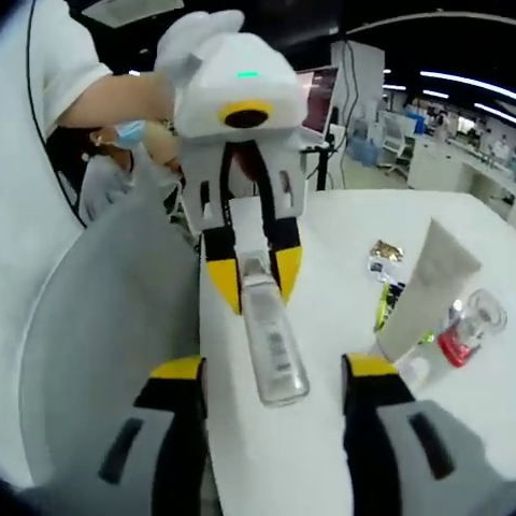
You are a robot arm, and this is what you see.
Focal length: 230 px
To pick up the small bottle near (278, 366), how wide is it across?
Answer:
~26 millimetres.
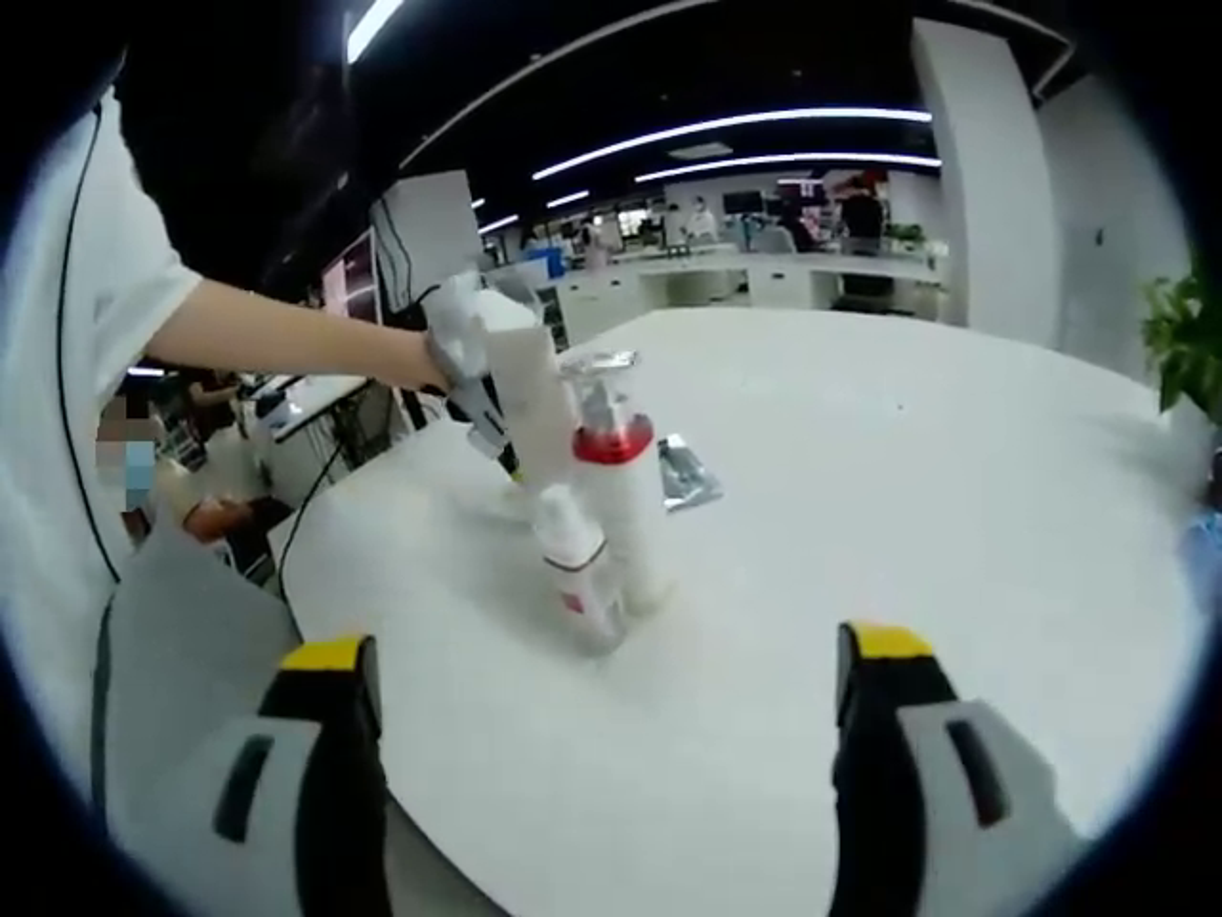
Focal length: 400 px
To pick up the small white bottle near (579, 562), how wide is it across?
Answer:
~32 millimetres.
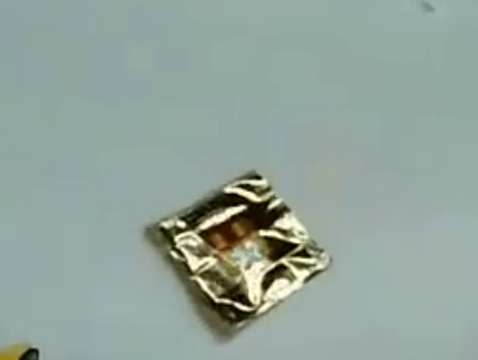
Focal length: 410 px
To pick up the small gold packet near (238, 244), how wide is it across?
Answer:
~59 millimetres.
